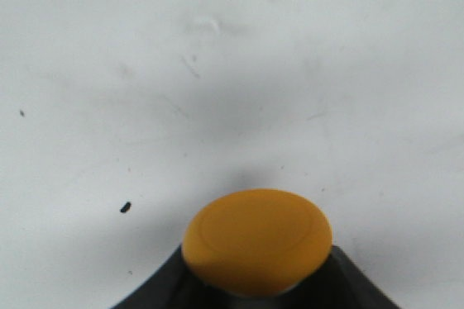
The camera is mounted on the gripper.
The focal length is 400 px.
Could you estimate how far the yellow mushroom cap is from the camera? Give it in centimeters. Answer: 10.4cm
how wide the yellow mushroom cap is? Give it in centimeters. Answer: 3.9cm
